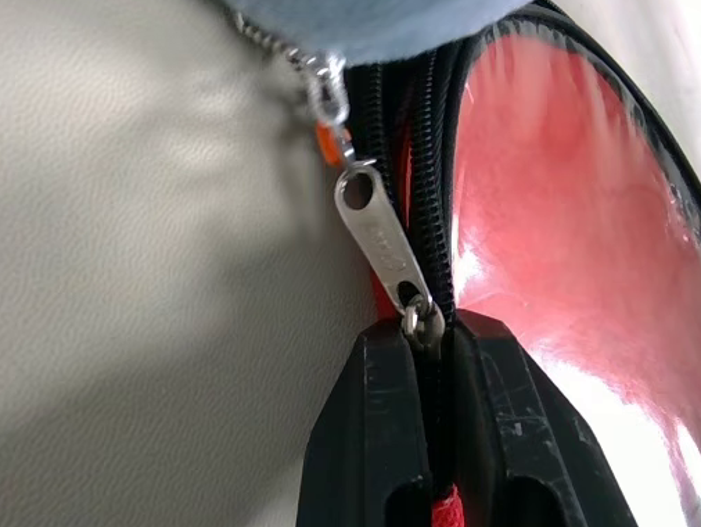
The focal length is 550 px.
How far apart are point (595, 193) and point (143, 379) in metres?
0.130

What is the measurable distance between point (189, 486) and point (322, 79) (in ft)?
0.226

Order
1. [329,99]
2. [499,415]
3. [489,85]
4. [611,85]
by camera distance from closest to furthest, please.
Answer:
[499,415] < [329,99] < [489,85] < [611,85]

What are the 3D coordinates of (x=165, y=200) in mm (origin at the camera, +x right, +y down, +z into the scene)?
(-30, -10, 90)

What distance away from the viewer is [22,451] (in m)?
0.072

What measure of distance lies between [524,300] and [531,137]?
4.2cm

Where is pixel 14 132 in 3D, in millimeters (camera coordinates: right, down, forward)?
(-47, -18, 78)

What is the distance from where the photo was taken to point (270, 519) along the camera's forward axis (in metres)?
0.091

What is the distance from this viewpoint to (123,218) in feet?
0.280

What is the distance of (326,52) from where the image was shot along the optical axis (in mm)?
92

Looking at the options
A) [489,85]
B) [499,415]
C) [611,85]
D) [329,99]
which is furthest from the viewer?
[611,85]

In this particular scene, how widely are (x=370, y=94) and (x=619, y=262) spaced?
0.327ft

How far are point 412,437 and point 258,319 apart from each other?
42 mm

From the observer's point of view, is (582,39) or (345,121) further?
(582,39)

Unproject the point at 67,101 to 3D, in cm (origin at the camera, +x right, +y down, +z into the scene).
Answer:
(-4.2, -2.4, 8.2)

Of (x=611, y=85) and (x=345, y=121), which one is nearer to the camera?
(x=345, y=121)

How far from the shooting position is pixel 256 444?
0.092 meters

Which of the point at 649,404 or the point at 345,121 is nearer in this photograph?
the point at 345,121

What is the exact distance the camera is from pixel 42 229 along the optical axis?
0.254 feet

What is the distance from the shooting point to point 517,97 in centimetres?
13.5

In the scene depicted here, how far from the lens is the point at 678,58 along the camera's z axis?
33.3 centimetres

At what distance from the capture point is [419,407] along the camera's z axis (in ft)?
0.225

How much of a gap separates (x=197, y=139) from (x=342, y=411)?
0.054m
